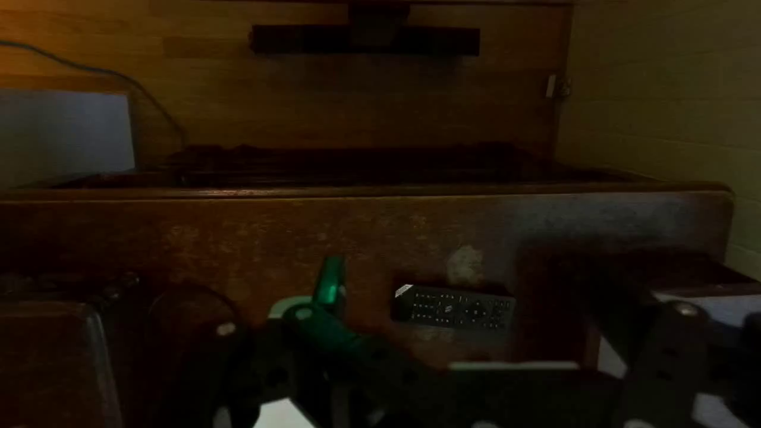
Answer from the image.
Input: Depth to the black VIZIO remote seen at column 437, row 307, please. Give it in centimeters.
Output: 56.8 centimeters
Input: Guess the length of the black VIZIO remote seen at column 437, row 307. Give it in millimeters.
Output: 158 millimeters
